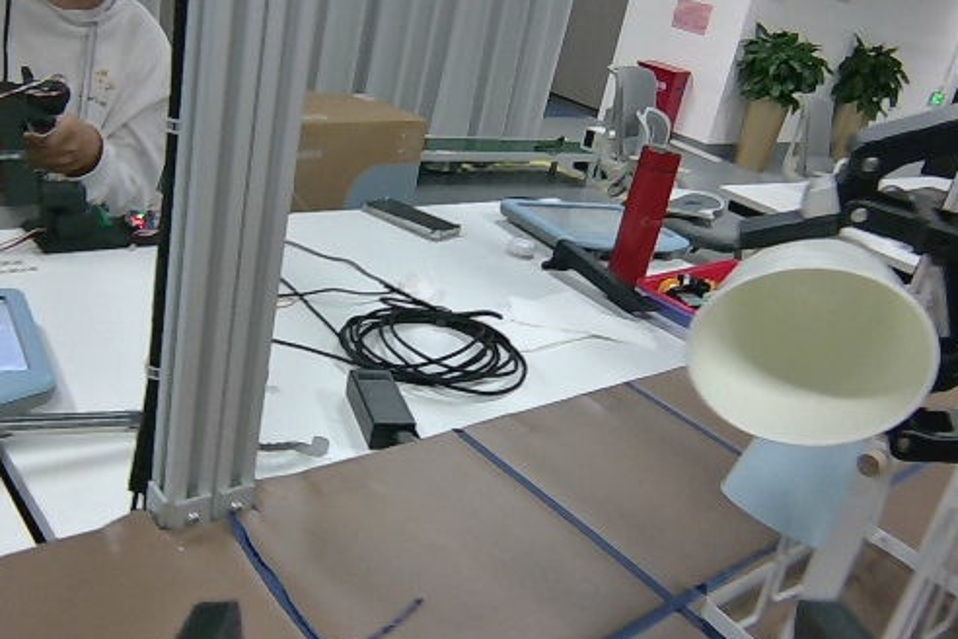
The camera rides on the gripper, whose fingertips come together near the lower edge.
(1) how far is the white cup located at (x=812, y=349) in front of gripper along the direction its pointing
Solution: Looks like 21.9 centimetres.
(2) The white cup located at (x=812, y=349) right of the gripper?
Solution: yes
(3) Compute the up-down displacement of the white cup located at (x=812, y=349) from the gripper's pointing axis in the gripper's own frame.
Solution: Around 1.0 centimetres up, I think.
